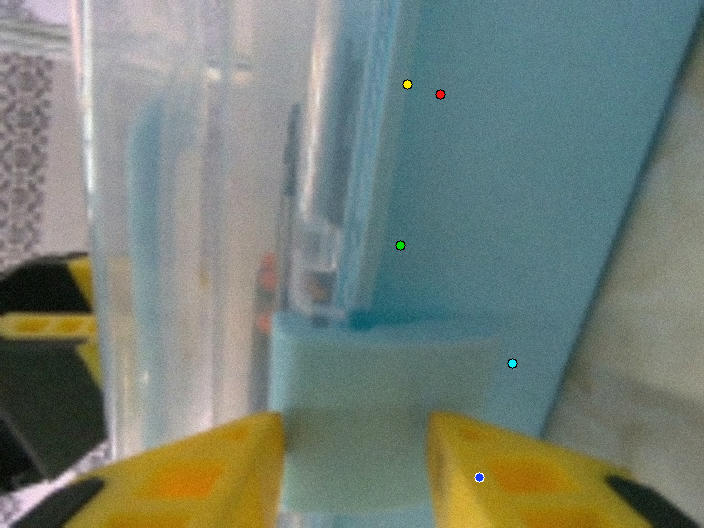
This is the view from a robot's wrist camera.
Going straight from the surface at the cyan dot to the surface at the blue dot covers 6 cm.
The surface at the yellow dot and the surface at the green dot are 3 cm apart.
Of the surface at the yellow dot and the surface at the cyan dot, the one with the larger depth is the surface at the cyan dot.
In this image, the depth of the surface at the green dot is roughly 9 cm.
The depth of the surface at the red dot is 9 cm.
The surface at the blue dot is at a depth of 6 cm.
